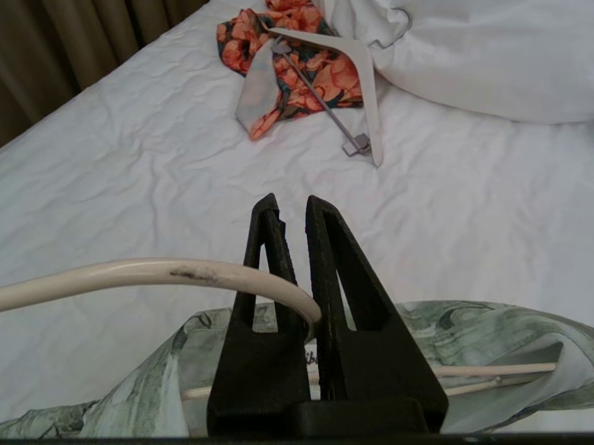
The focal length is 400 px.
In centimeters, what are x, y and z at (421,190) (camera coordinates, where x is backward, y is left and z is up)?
(-69.5, -21.0, 5.5)

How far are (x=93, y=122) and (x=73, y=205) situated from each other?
0.706 feet

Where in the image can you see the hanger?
(116, 279)

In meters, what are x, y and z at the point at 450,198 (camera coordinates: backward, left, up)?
(-0.683, -0.253, 0.040)

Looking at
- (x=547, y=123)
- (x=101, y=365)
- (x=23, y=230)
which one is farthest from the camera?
(x=547, y=123)

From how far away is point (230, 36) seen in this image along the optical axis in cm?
88.6

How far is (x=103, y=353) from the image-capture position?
532mm

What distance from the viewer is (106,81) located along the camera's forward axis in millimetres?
870

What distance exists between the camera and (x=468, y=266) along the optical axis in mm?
610

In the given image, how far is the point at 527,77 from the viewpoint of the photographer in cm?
70.7

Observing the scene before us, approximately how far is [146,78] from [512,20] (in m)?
0.719

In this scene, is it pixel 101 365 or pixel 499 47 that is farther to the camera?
pixel 499 47

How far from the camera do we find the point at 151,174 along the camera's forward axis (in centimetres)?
71.8

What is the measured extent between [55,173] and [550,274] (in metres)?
0.847

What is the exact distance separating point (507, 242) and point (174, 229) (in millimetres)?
527

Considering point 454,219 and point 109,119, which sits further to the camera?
point 109,119

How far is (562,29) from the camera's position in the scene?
659mm

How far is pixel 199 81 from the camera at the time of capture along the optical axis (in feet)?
2.858
